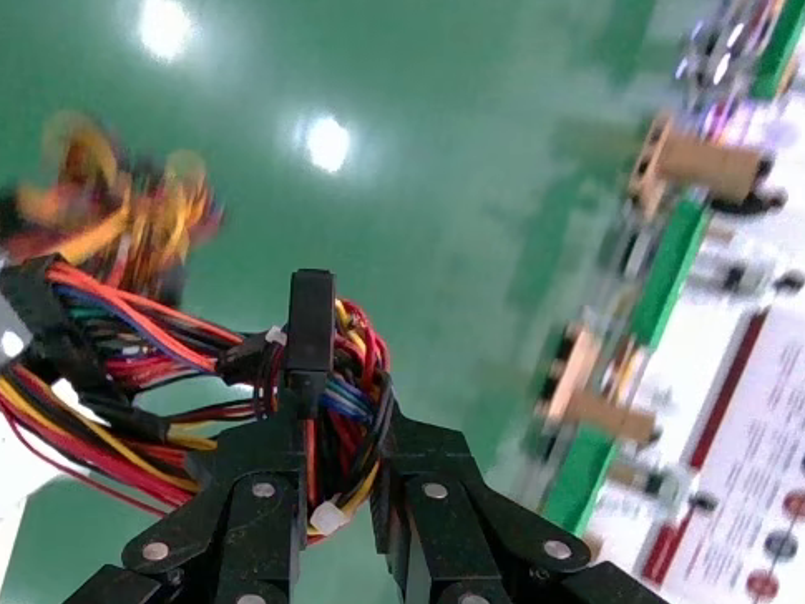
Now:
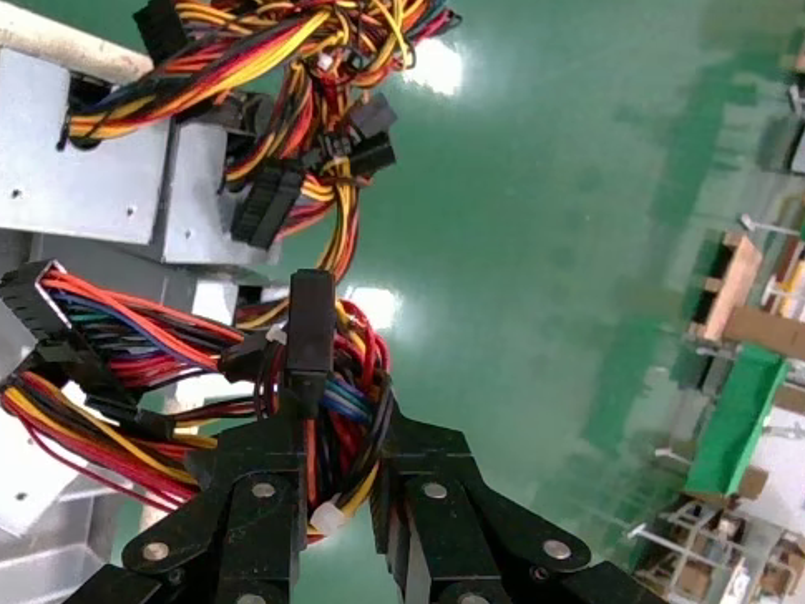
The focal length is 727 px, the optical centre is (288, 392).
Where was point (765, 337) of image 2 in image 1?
[601, 416]
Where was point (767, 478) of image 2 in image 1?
[602, 546]
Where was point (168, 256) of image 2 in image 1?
hidden
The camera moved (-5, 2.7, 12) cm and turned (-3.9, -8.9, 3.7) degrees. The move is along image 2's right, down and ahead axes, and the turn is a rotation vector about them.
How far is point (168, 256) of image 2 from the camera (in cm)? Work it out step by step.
In image 1: hidden, so can't triangulate
Depth by eye ≈ 32.3 cm
